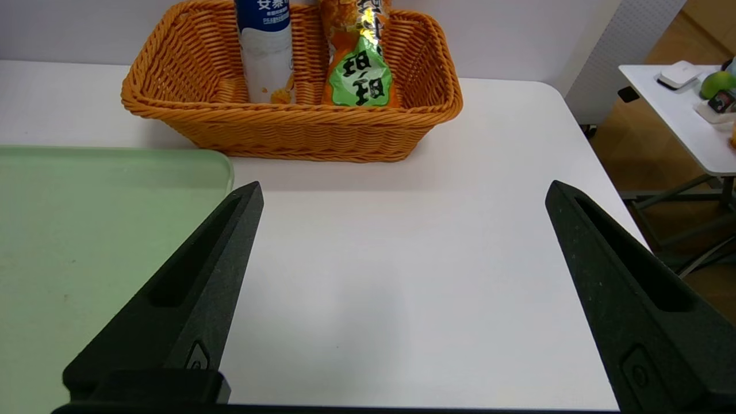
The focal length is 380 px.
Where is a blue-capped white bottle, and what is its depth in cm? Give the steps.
Position in the image: (264, 22)
Edges: (241, 53), (291, 49)
Size in the image = sqrt((291 - 241)^2 + (53 - 49)^2) = 50 px
Actual size: about 4.6 cm
Distance from the camera = focal length * actual size / size in the image = 380 * 4.6 / 50 = 35.0 cm
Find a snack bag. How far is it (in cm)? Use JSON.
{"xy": [359, 87], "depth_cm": 36.2}
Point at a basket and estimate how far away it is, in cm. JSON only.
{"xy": [185, 89], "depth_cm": 38.8}
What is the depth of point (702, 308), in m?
0.075
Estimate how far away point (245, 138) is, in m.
0.351
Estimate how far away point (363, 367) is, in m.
0.267
